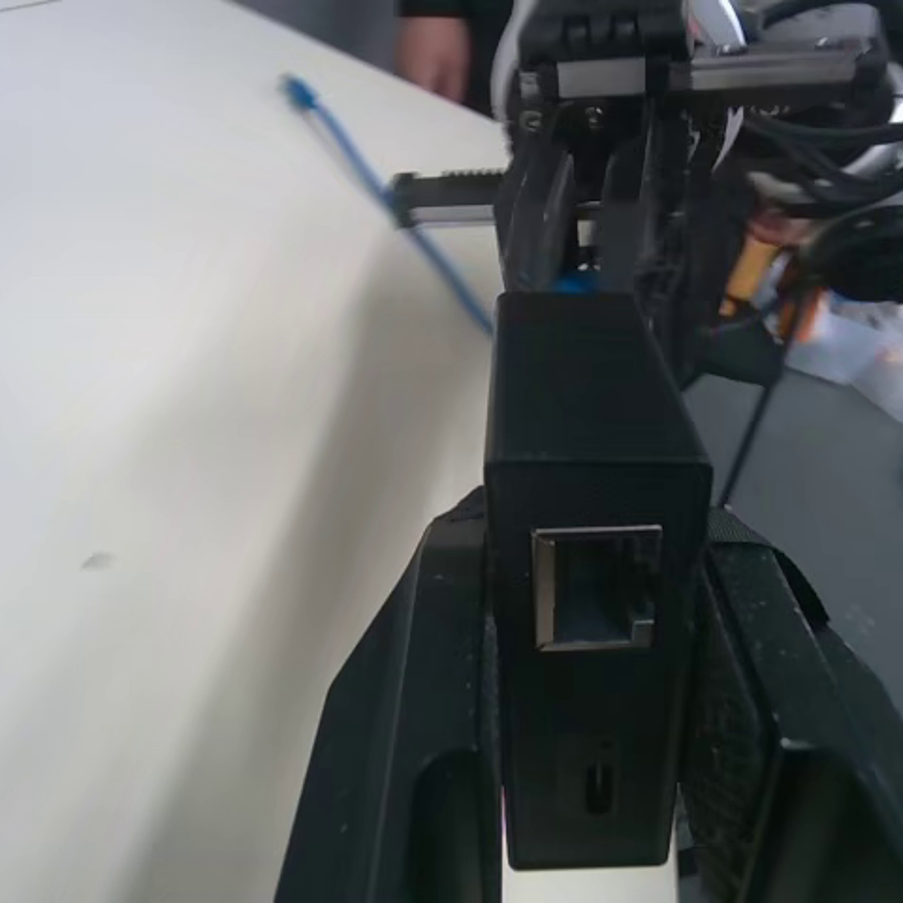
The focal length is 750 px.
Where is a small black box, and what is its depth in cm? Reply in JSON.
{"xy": [589, 565], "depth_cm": 7.1}
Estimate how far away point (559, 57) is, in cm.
16.5
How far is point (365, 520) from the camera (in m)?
0.236
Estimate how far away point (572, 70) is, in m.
0.163
